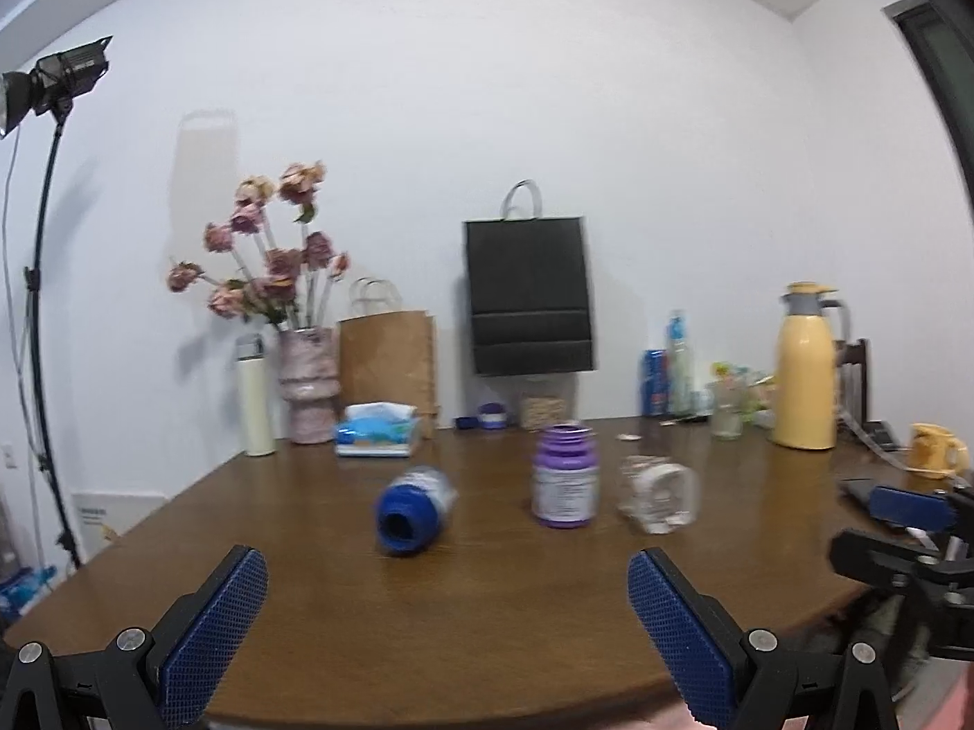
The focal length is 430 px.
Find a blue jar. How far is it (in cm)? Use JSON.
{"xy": [415, 510], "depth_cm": 36.6}
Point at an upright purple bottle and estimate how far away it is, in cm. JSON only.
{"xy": [564, 474], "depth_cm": 40.3}
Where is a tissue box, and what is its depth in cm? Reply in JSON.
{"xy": [377, 431], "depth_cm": 71.8}
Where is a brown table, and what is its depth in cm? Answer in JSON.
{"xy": [449, 620], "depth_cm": 28.1}
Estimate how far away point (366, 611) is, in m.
0.295
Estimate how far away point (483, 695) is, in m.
0.207
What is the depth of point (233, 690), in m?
0.200
